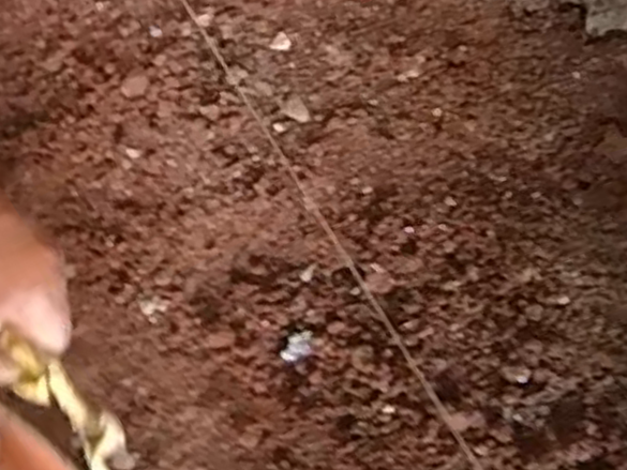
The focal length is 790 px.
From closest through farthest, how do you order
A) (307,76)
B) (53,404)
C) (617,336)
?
1. (53,404)
2. (617,336)
3. (307,76)

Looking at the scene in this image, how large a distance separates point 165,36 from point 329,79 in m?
0.11

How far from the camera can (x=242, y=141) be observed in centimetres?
46.7

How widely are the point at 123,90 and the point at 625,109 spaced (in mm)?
302

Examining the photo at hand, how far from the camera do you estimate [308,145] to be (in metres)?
0.47

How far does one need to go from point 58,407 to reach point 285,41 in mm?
266

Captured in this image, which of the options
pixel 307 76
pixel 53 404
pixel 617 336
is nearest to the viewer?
pixel 53 404

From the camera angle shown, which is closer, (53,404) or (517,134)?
(53,404)

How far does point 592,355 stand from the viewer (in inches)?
17.07

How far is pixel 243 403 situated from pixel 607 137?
262mm

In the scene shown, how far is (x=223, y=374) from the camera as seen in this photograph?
0.45 meters

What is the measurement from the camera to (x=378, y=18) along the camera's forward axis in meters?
0.49

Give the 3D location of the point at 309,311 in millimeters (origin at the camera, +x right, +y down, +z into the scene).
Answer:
(-2, 43, 447)

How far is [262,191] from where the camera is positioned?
45.7cm

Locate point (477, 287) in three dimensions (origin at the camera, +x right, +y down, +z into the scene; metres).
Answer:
(0.093, 0.030, 0.444)

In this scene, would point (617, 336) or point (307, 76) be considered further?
point (307, 76)

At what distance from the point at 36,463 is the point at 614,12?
0.39 meters

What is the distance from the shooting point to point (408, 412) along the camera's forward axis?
16.61 inches

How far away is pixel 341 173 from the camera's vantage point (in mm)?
460

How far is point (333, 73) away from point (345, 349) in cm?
16.8

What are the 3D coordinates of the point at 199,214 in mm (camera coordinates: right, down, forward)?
(-67, -12, 468)

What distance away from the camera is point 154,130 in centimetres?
47.6
